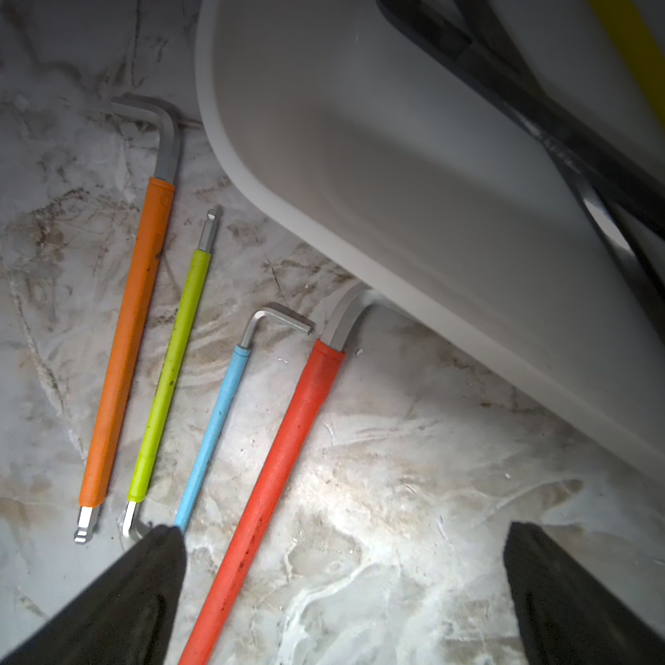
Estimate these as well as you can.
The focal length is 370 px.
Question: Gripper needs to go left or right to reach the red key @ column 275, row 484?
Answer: Left

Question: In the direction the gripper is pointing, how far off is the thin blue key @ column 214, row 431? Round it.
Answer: 3 inches

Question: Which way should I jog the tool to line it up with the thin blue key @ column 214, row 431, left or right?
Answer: Left

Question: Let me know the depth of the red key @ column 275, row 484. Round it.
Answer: 6 inches

